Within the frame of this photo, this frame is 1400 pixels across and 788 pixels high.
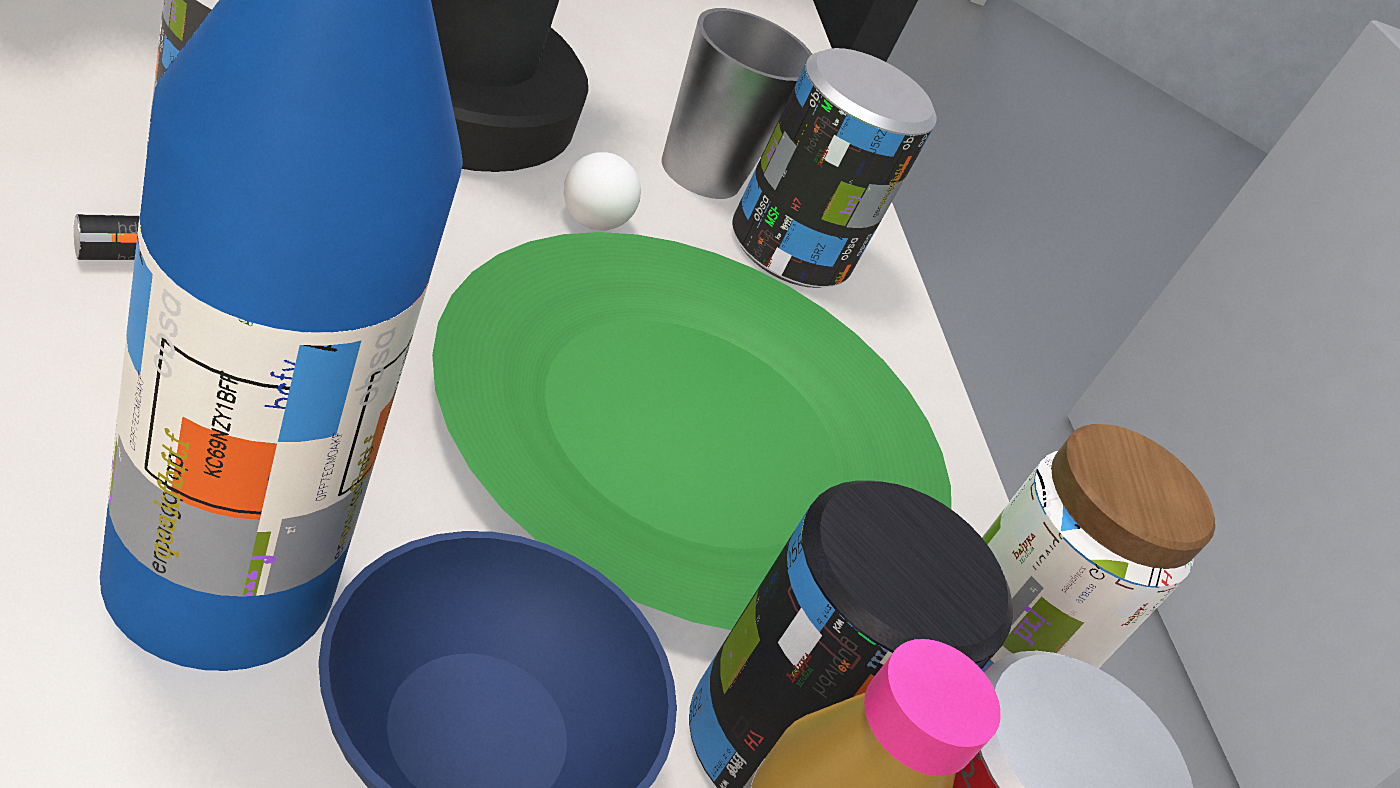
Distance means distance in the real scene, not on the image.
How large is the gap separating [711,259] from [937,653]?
1.234 ft

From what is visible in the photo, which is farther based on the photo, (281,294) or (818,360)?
(818,360)

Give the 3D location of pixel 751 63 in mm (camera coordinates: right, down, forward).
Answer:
(30, -190, 739)

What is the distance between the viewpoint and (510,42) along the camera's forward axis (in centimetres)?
65.6

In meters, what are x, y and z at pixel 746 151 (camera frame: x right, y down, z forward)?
(0.026, -0.135, 0.716)

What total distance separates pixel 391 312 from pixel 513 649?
16.3 centimetres

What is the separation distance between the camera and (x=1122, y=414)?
218.0 cm

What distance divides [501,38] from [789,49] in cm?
16.9

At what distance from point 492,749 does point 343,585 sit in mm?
82

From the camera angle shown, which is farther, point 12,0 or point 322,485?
point 12,0

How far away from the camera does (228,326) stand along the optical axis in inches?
12.66

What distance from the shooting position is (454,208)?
2.105 ft

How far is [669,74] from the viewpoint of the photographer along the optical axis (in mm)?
830

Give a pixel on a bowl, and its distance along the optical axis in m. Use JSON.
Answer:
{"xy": [494, 670], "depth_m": 0.450}

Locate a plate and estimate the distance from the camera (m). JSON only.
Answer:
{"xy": [666, 411], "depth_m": 0.583}

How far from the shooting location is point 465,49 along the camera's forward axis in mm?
651

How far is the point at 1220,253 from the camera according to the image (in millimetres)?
2027

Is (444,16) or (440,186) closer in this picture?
(440,186)

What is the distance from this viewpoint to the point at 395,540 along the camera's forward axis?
48.0 cm
